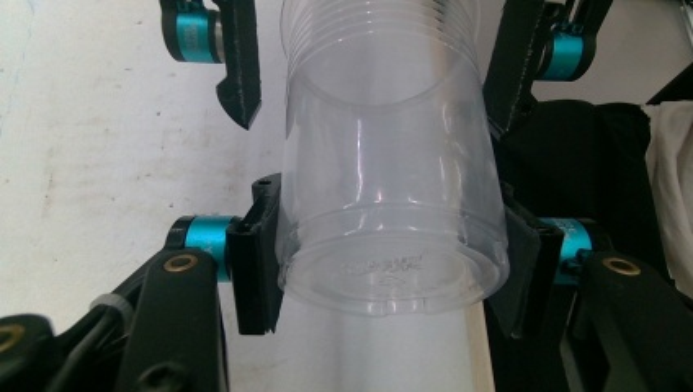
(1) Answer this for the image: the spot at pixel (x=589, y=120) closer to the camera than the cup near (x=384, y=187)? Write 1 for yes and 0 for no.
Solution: 0
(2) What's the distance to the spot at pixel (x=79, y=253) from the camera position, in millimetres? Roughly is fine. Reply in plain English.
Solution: The z-distance from the camera to the spot at pixel (x=79, y=253) is 216 millimeters.
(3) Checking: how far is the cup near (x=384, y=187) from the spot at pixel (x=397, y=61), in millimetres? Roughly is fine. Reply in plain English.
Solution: The spot at pixel (x=397, y=61) lies at a distance from the cup near (x=384, y=187) of about 34 millimeters.
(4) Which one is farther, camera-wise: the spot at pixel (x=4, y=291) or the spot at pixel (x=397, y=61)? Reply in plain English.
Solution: Of the spot at pixel (x=4, y=291) and the spot at pixel (x=397, y=61), the one farther from the camera is the spot at pixel (x=4, y=291).
